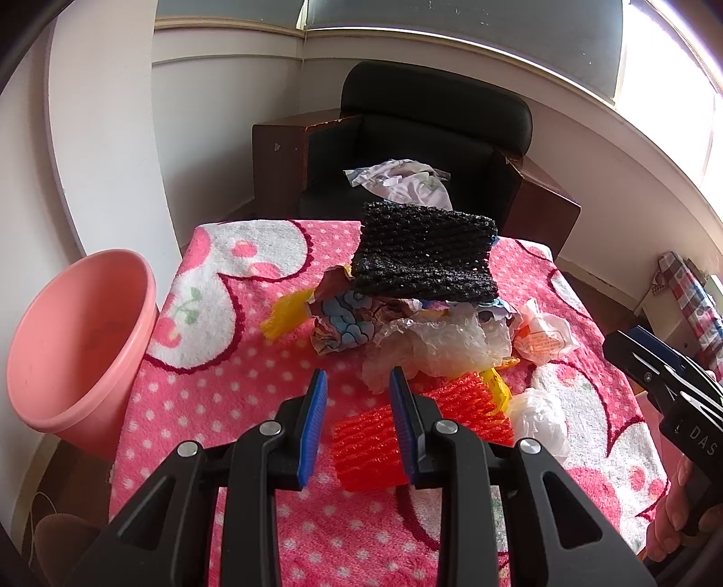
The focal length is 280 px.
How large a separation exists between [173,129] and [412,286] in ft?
3.410

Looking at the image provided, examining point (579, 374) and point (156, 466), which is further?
point (579, 374)

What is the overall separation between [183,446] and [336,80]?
1.583 metres

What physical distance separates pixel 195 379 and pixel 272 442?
0.152 meters

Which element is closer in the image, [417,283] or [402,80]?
[417,283]

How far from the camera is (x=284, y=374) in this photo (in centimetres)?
20.0

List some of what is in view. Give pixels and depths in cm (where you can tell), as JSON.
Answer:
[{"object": "desk", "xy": [217, 375], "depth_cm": 18.9}, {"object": "yellow foam net", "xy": [287, 314]}, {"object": "red foam net sleeve", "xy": [369, 450]}, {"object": "crumpled printed wrapper", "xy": [348, 325], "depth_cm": 18.7}, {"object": "black foam net", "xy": [425, 258]}, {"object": "crinkled clear plastic bag", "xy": [434, 343]}]

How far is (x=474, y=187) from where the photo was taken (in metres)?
0.919

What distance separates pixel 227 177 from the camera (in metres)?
1.050

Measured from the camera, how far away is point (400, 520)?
13.2 centimetres

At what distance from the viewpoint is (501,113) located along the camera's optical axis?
80.6 cm

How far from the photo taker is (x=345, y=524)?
0.129 metres

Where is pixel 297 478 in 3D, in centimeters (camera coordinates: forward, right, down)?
(6.3, -1.7, 4.6)

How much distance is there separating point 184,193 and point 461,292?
110.4cm

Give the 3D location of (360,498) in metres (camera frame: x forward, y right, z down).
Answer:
(0.143, 0.001, 0.119)

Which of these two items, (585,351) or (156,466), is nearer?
(156,466)

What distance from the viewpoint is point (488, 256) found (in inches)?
7.21

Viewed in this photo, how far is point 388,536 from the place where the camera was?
4.90 inches
